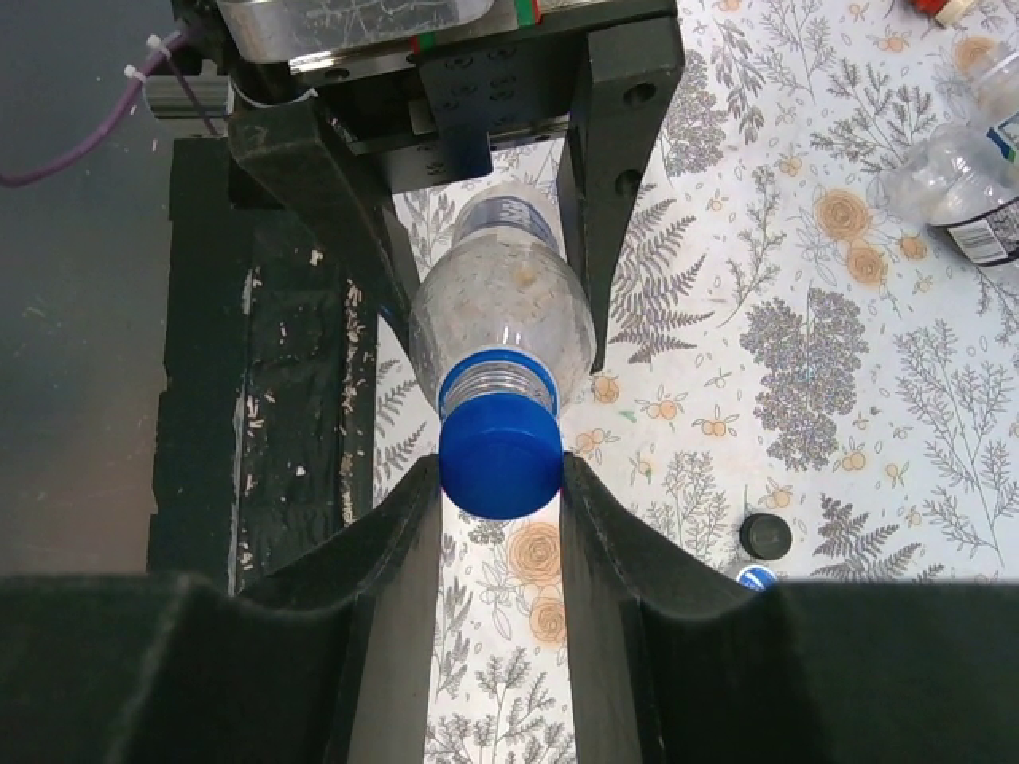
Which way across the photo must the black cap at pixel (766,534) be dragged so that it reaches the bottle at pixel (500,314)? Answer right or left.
Left.
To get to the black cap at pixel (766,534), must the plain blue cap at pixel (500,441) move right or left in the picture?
Right.
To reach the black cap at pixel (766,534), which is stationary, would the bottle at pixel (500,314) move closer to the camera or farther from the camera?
Farther.
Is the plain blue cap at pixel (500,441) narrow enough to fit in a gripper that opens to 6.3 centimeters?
Yes.
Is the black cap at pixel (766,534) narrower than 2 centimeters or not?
No.
